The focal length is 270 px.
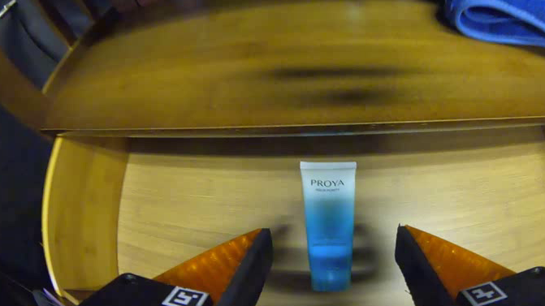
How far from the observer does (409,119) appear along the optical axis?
0.369 ft

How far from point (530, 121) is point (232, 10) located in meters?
0.232

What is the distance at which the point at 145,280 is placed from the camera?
0.081 m

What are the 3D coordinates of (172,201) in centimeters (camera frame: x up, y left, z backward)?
(-5.3, 9.5, -23.5)

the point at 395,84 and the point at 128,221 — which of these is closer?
the point at 395,84

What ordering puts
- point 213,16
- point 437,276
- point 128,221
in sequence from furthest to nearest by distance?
point 128,221
point 213,16
point 437,276

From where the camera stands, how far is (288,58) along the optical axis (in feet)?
0.490

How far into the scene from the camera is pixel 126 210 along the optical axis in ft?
0.800

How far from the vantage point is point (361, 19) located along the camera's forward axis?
0.151 meters

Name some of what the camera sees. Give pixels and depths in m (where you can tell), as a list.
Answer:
- countertop (310, 59): 0.145 m
- wooden drawer (84, 213)
- white-and-blue cosmetic tube (326, 224)

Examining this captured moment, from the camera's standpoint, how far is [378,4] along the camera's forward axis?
0.155 m

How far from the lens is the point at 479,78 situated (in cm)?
11.0

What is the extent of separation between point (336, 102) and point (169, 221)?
7.66 inches

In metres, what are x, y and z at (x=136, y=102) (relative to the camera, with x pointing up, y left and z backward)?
(0.036, 0.097, -0.164)

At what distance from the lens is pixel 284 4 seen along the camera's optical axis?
17.7cm

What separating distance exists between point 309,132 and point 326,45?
2.71 inches

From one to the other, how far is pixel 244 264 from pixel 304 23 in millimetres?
169

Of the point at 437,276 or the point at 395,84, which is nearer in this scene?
the point at 437,276
